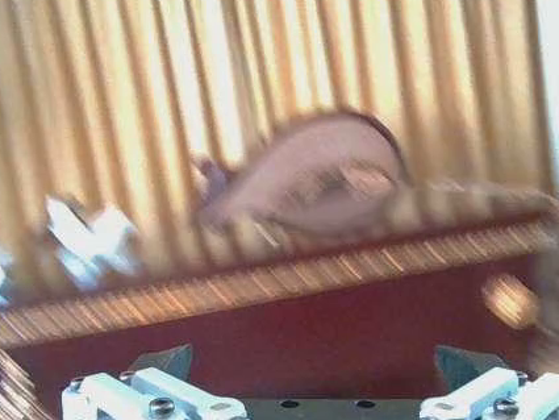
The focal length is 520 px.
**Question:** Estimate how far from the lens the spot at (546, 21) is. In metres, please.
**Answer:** I'd say 2.22 m.

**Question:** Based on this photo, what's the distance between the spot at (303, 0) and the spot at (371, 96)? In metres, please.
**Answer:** approx 0.59 m

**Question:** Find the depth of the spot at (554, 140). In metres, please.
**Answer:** Maybe 2.29 m.

